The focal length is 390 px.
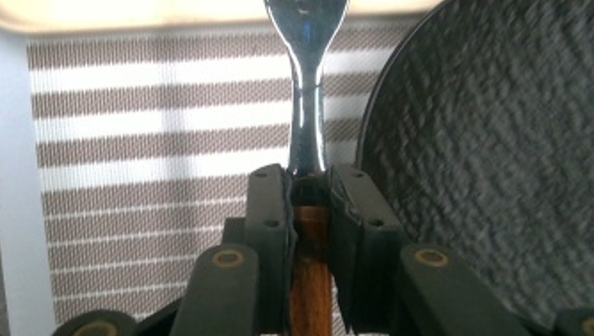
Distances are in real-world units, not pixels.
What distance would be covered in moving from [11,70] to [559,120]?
0.273 m

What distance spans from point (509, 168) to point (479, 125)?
2.8 cm

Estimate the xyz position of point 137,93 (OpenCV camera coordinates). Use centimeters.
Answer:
(-7.6, -3.5, 17.9)

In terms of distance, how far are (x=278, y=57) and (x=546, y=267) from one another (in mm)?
178

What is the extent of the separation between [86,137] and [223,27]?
8.3cm

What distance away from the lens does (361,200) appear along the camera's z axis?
8.6 centimetres

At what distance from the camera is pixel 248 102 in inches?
7.43

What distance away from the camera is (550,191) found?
212 millimetres

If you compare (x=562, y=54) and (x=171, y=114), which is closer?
(x=171, y=114)

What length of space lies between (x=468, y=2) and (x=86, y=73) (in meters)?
0.182

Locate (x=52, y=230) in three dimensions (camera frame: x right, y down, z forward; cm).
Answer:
(-11.4, 2.9, 17.2)

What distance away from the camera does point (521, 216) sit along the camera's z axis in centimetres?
20.9

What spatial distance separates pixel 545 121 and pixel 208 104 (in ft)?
0.572

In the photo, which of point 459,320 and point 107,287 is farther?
point 107,287

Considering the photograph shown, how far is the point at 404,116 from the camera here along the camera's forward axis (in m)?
0.187

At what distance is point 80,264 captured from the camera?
0.175m

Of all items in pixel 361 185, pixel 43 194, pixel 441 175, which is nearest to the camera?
pixel 361 185

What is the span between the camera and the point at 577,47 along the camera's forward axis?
0.208 metres

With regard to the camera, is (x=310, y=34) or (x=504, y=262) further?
(x=504, y=262)

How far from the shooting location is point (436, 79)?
0.626ft

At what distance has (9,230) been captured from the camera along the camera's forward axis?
6.65 inches

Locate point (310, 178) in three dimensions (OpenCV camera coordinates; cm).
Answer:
(0.3, 0.3, 10.0)

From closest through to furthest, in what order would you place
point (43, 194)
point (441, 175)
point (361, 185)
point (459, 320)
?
point (459, 320) → point (361, 185) → point (43, 194) → point (441, 175)
